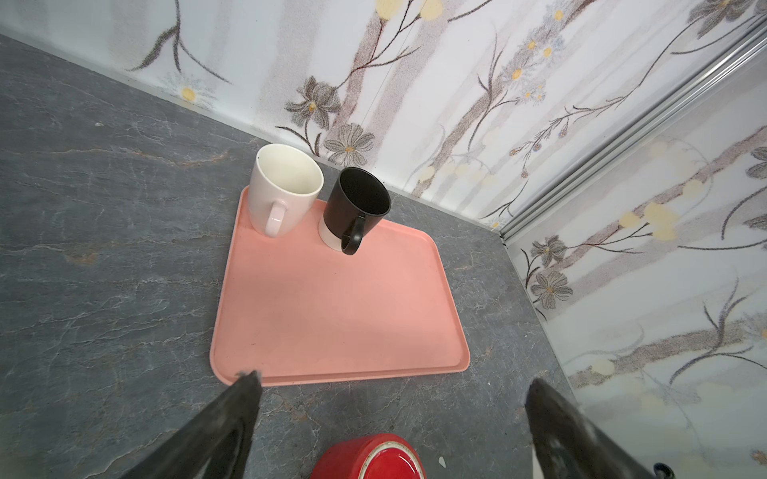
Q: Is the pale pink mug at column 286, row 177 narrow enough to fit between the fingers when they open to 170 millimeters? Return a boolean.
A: true
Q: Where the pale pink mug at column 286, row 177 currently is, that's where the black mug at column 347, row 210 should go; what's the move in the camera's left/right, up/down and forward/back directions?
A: left: 84 millimeters, then up: 43 millimeters, then back: 2 millimeters
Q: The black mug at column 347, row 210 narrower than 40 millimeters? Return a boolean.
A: false
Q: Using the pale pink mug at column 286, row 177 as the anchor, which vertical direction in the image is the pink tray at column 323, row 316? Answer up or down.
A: down
